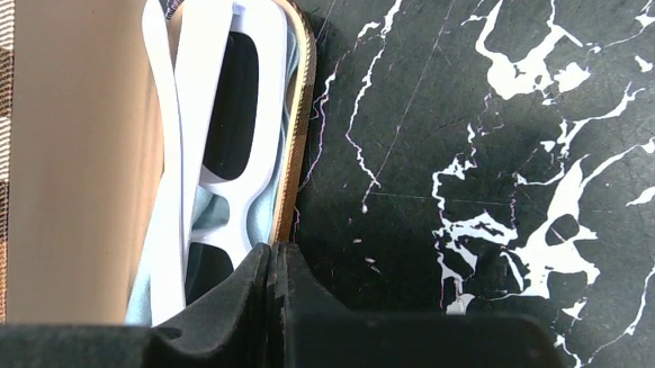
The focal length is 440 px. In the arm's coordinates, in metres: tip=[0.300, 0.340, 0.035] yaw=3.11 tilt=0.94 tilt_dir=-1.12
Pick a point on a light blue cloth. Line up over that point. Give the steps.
Light blue cloth: pixel (211, 212)
Where the gripper would land: (298, 241)
Gap right in the picture ≈ -0.027 m
Gap up in the picture ≈ 0.011 m
Picture right, in the arm's axes = (cos(yaw), sin(yaw)) = (cos(3.11), sin(3.11)) = (-1.000, 0.032)
Picture up, in the arm's axes = (-sin(yaw), cos(yaw)) = (-0.032, -1.000)
Move = gap right * picture right + gap up * picture up = -0.027 * (-1.000, 0.032) + 0.011 * (-0.032, -1.000) = (0.027, -0.012) m
New position = tip + move = (0.300, 0.340) + (0.027, -0.012) = (0.327, 0.328) m
Length of the move = sqrt(0.027^2 + (-0.012)^2) = 0.030 m
Lined up before moving (within 0.02 m)? 0.030 >= 0.02, so no
